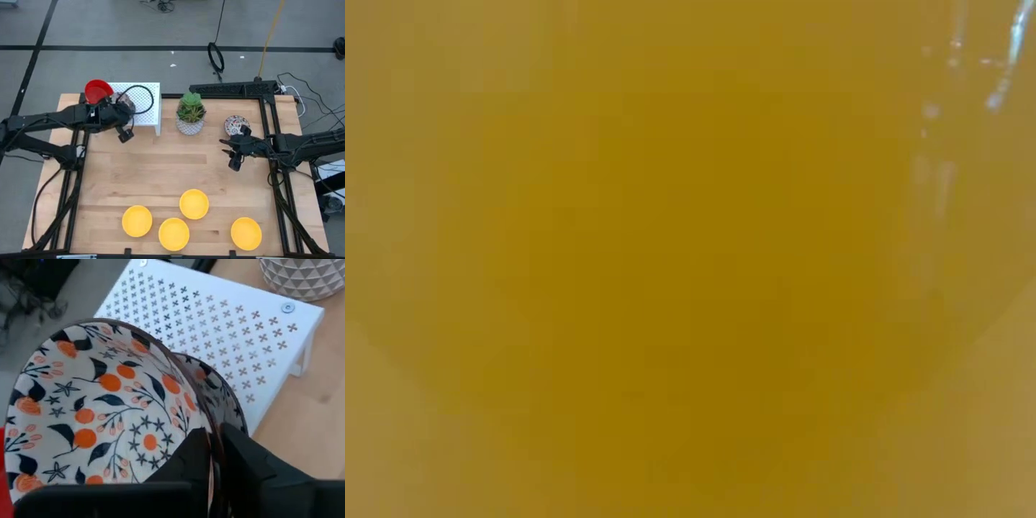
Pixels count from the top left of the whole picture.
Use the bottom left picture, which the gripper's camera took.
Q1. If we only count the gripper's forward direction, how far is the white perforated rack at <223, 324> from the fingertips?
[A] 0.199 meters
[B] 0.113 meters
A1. B

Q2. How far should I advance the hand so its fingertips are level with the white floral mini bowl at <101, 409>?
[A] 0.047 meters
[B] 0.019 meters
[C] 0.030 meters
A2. A

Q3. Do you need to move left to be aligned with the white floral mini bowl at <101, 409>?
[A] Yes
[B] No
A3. A

